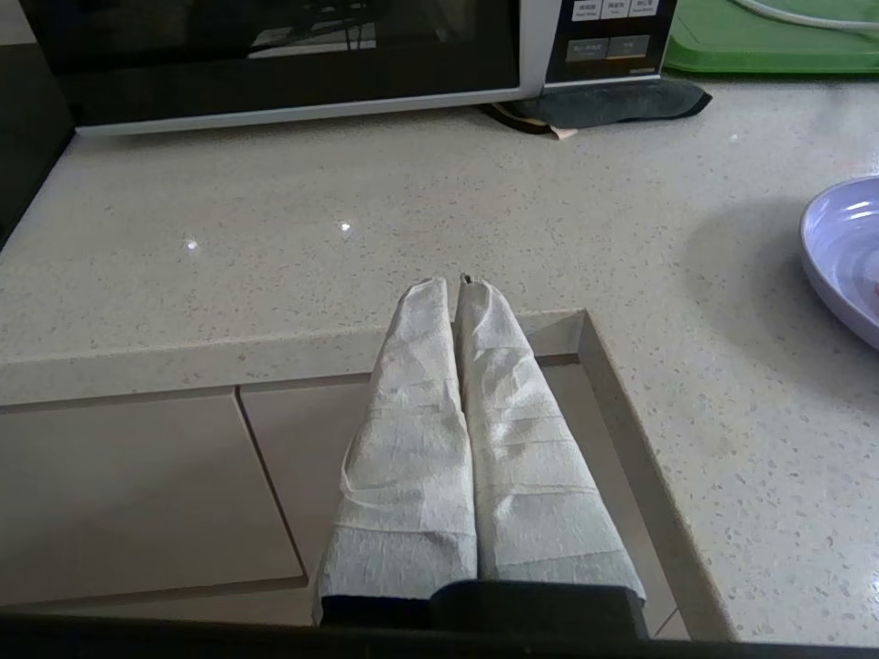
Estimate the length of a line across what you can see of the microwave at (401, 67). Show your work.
Physical span ≈ 49.1 cm
Endpoints: (49, 67), (660, 67)
Span in pixels = 660 - 49 = 611 px
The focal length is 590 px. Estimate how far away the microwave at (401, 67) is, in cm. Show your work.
Distance = focal length * physical span / span in pixels = 590 * 49.1 / 611 = 47.4 cm
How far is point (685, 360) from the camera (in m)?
0.32
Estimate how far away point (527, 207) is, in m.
0.43
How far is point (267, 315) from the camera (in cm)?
35.3
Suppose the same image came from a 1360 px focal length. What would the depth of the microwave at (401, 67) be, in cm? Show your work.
Distance = focal length * physical span / span in pixels = 1360 * 49.1 / 611 = 109.3 cm
